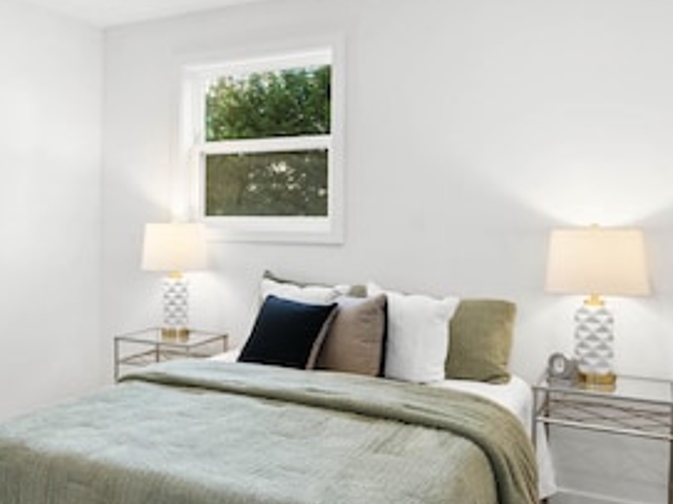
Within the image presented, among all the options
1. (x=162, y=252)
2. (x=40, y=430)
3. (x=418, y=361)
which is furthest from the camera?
(x=162, y=252)

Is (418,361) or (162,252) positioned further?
(162,252)

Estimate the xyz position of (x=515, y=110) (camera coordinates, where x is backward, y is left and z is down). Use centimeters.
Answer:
(-360, -77, -65)

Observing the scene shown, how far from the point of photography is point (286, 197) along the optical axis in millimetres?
4165

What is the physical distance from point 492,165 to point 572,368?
952mm

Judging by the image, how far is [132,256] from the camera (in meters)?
4.43

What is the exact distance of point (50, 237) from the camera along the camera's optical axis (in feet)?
13.5

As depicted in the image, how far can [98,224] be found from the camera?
4.49 meters

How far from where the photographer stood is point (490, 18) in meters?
3.62

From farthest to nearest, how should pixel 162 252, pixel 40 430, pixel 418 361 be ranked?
pixel 162 252, pixel 418 361, pixel 40 430

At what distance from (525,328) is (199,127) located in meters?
2.07

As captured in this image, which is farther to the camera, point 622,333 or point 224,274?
point 224,274

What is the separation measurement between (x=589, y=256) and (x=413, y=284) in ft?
2.89

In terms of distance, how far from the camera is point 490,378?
3.33m

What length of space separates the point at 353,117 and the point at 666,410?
1.85 metres

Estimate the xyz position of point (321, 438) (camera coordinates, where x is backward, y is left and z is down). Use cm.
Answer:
(-234, 6, 56)

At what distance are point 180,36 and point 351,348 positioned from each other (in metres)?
2.18

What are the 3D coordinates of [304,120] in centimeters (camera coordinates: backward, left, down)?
(-412, 20, -72)

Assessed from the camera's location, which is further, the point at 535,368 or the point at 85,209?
the point at 85,209

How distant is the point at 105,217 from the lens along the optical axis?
4497 mm

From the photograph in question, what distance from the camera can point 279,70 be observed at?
164 inches

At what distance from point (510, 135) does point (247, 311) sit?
63.8 inches

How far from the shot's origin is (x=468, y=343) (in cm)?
339
